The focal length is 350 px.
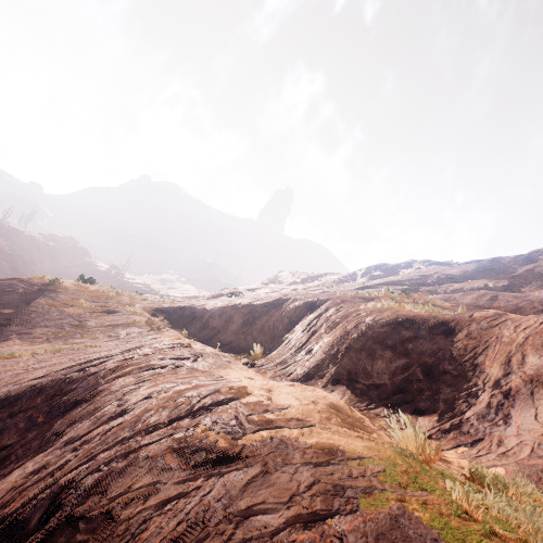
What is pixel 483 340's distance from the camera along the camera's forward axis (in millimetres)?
7201

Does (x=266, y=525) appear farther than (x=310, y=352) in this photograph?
No

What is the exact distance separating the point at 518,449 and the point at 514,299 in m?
12.4

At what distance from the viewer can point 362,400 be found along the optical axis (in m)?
6.97

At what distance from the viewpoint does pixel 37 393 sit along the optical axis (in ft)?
17.5

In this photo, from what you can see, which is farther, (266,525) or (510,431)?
(510,431)

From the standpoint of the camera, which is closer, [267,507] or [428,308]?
[267,507]

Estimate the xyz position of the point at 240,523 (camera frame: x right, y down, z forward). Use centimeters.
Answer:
(-19, 150, 214)

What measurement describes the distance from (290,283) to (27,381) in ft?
157

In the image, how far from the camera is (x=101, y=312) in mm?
16372

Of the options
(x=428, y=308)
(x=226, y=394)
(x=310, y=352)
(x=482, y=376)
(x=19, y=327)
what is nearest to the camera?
(x=226, y=394)

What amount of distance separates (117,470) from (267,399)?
4.70ft

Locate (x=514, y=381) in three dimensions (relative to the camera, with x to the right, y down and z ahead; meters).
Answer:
(3.90, 1.77, 5.76)

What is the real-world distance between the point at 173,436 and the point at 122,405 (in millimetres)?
1299

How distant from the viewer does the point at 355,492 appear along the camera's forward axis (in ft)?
7.69

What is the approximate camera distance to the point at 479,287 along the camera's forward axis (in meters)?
22.9

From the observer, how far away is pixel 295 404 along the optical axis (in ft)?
11.4

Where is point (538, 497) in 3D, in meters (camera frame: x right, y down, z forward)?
(2.05, 1.74, 2.80)

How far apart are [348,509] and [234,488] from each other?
2.44ft

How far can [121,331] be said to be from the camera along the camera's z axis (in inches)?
552

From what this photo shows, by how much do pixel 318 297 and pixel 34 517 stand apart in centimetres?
1280

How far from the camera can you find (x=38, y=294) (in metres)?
16.1

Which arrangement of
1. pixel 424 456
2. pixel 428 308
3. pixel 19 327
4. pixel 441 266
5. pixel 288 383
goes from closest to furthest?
pixel 424 456 < pixel 288 383 < pixel 428 308 < pixel 19 327 < pixel 441 266
